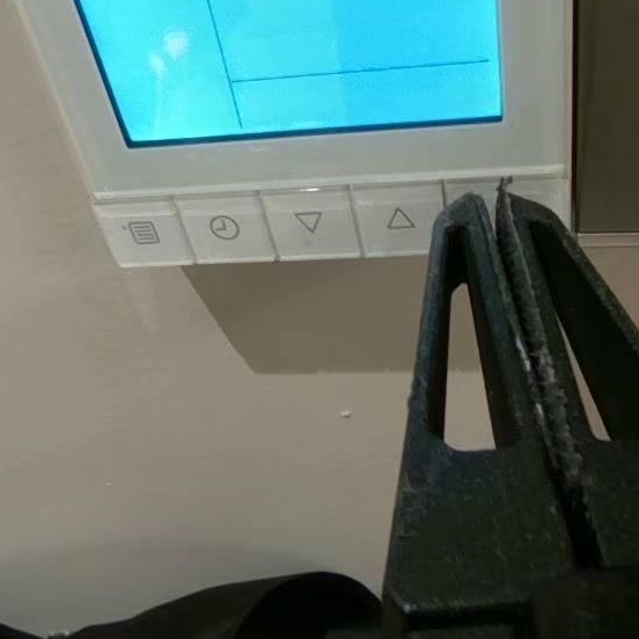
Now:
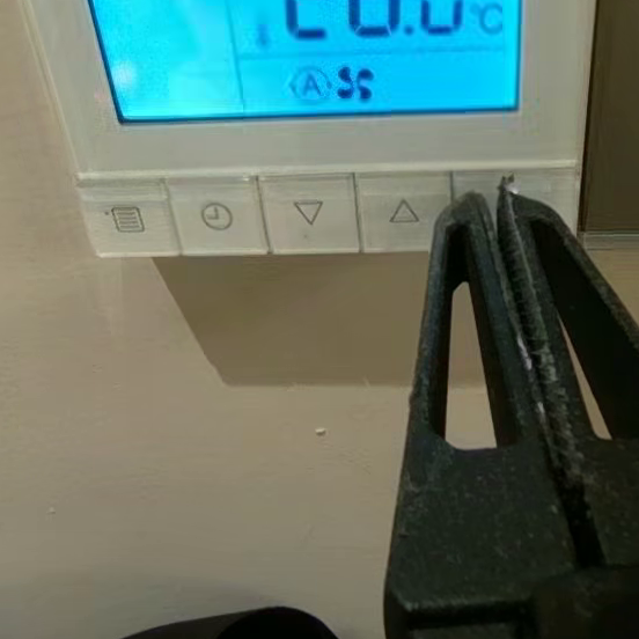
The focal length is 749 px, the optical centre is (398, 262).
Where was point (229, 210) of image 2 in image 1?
[236, 222]
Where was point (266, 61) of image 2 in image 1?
[259, 84]
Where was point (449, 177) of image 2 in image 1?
[441, 186]
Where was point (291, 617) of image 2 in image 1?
[330, 582]
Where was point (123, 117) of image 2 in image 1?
[130, 140]
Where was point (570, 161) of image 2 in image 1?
[558, 166]
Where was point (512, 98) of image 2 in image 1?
[497, 109]
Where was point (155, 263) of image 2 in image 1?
[178, 267]
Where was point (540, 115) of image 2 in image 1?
[525, 123]
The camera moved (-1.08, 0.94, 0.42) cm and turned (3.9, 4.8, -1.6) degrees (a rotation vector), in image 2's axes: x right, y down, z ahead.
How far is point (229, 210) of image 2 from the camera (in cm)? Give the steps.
In image 1: (236, 222)
Lens distortion: small
Corrected for the turn = (236, 222) rotated by (-3.9, -4.8, 1.6) degrees = (170, 267)
Disparity in x = 170 − 229 = -59 px
Pixels from centre = 170 − 398 = -228 px
Depth = (focal length × move right − pixels from centre × move ahead) ÷ disparity = (749 × (-1.08) − (-228) × 0.42) ÷ (-59) = (-808.92 − (-95.76)) ÷ (-59) = -713.16 ÷ (-59) = 12.1 cm
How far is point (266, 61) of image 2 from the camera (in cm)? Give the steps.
In image 1: (259, 84)
Lens distortion: small
Corrected for the turn = (259, 84) rotated by (-3.9, -4.8, 1.6) degrees = (200, 130)
Disparity in y = 130 − 61 = 69 px
Pixels from centre = 130 − 262 = -132 px
Depth = (focal length × move down − pixels from centre × move ahead) ÷ disparity = (749 × 0.94 − (-132) × 0.42) ÷ 69 = (704.06 − (-55.44)) ÷ 69 = 759.5 ÷ 69 = 11.0 cm
